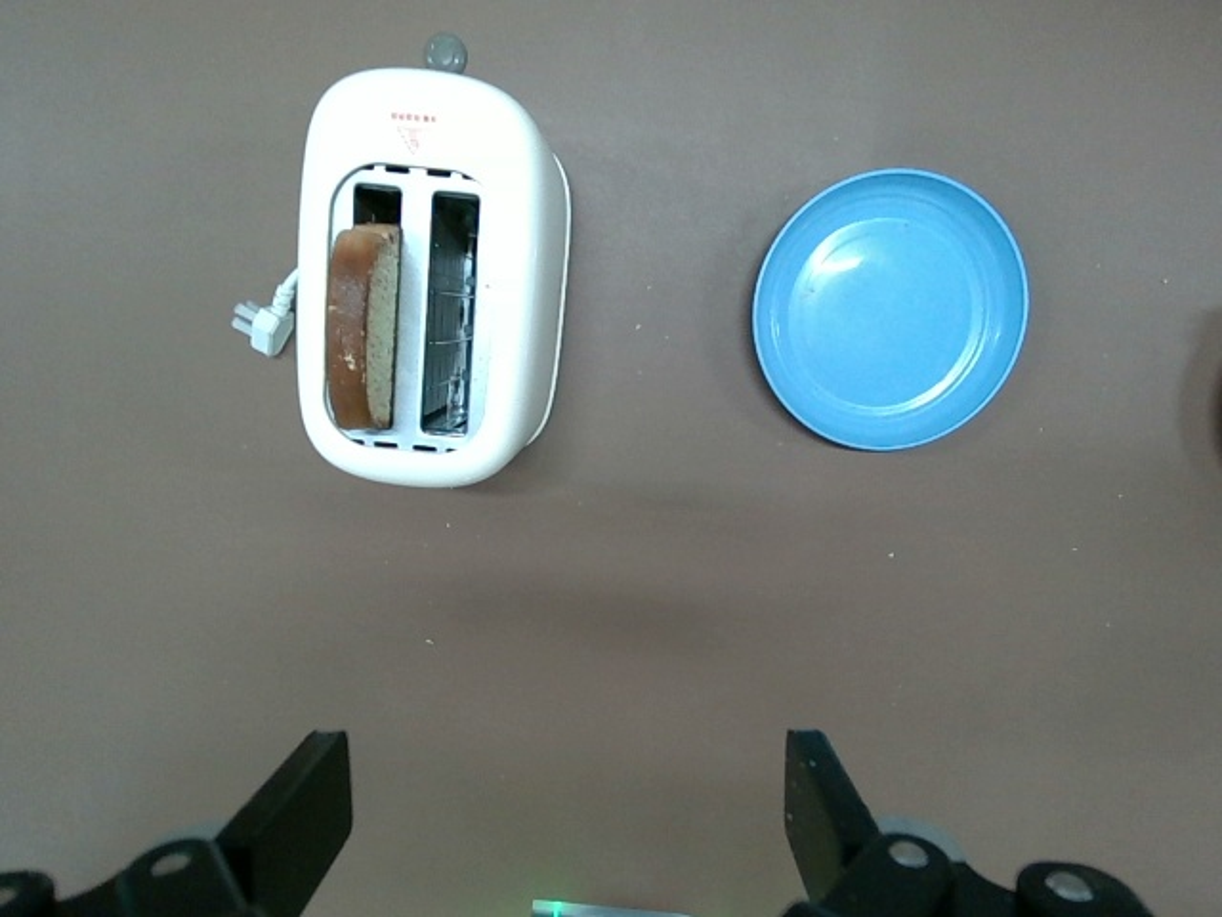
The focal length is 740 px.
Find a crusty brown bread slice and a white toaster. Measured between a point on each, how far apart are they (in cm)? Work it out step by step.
Crusty brown bread slice: pixel (363, 281), depth ≈ 34.7 cm
White toaster: pixel (430, 157), depth ≈ 38.1 cm
Offset across the image ≈ 7.6 cm
Depth offset = 38.1 − 34.7 = 3.4 cm
Straight-line distance = √(offset across the image² + depth offset²) = √(7.6² + 3.4²) = 8.3 cm
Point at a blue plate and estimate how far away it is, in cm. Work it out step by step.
Position in the image: (892, 281)
Opposite edges: (891, 170), (891, 449)
Span in the image = 449 − 170 = 279 px
True span ≈ 19.8 cm
Depth = focal length × true span ÷ span in the image = 740 × 19.8 ÷ 279 = 52.5 cm
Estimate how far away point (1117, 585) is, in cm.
59.2
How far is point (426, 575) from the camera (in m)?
0.595
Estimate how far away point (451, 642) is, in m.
0.606
